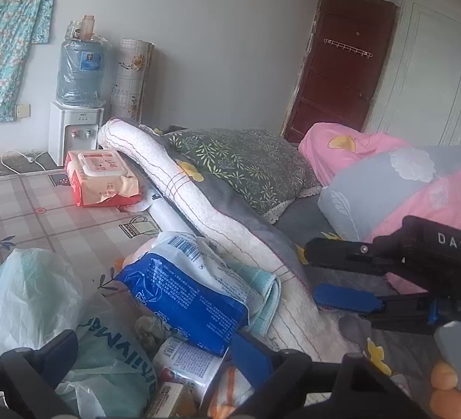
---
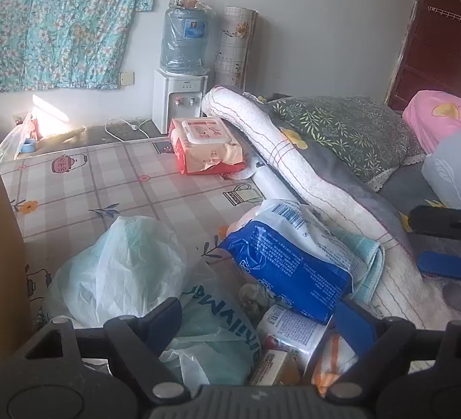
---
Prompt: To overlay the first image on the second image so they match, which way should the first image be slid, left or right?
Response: right

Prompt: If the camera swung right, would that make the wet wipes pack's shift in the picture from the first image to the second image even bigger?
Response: no

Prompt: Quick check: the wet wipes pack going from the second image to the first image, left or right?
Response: left

